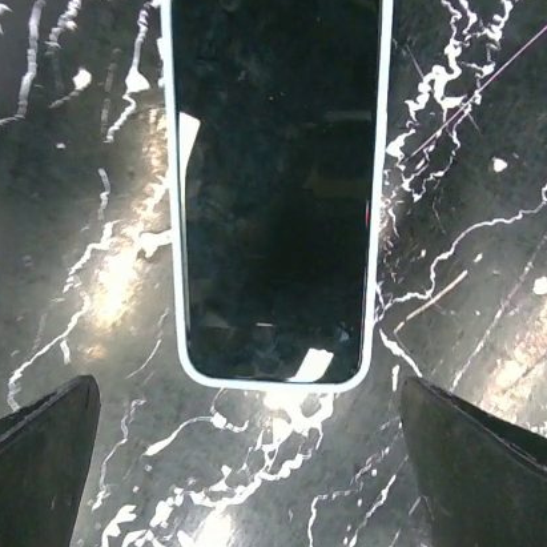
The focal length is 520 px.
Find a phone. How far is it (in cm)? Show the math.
Location: (277, 79)
Edge pixels: (171, 193), (379, 193)
Size in the image = 379 − 171 = 208 px
Real size ≈ 7.5 cm
Depth = focal length × real size / size in the image = 520 × 7.5 / 208 = 18.8 cm
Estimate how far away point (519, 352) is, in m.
0.203
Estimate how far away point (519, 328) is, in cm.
20.1
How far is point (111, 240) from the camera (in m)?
0.210
